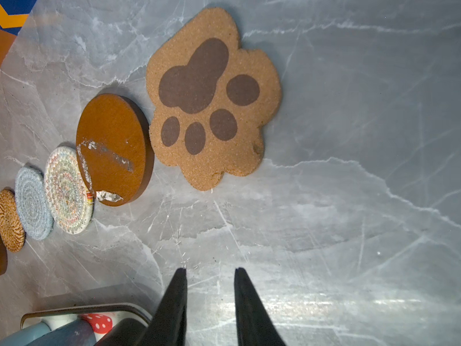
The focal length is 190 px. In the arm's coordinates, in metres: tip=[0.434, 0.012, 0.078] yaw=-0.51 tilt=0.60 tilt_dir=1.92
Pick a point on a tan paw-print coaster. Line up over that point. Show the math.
Tan paw-print coaster: at (213, 99)
Going straight down, the gripper lands at: (250, 229)
Error right in the image ≈ -0.027 m
Error up in the image ≈ 0.095 m
Image right, in the arm's axes = (cos(yaw), sin(yaw)) = (cos(-0.51), sin(-0.51)) = (0.873, -0.488)
Image up, in the arm's axes = (-sin(yaw), cos(yaw)) = (0.488, 0.873)
Move = error right × image right + error up × image up = -0.027 × (0.873, -0.488) + 0.095 × (0.488, 0.873) = (0.023, 0.096) m
Goal = tip + move = (0.434, 0.012) + (0.023, 0.096) = (0.457, 0.108) m
Length of the move = √(0.023² + 0.096²) = 0.099 m
Lined up already (within 0.02 m)? 0.099 ≥ 0.02, so no
